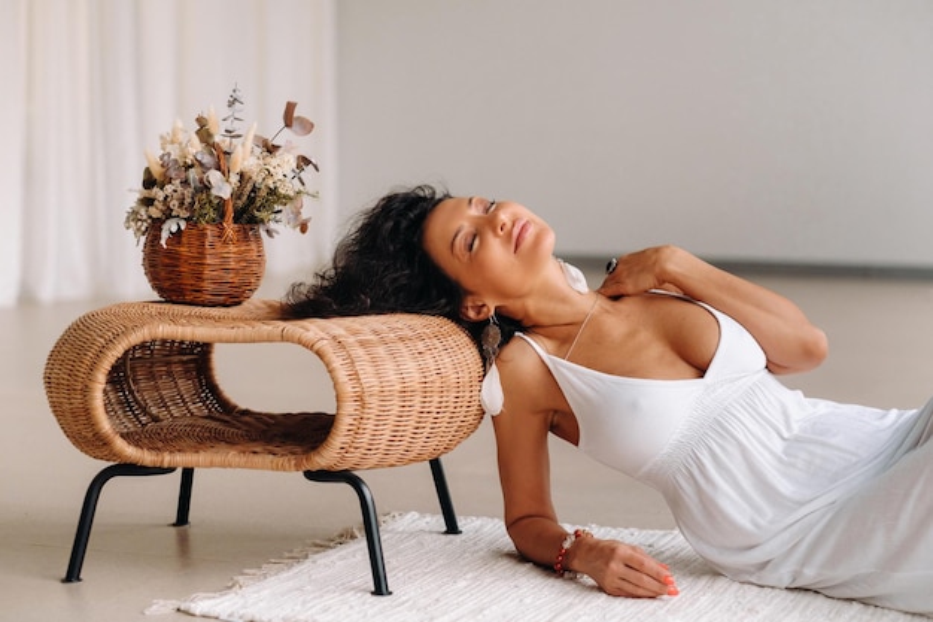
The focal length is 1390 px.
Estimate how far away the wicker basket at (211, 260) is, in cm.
271.8
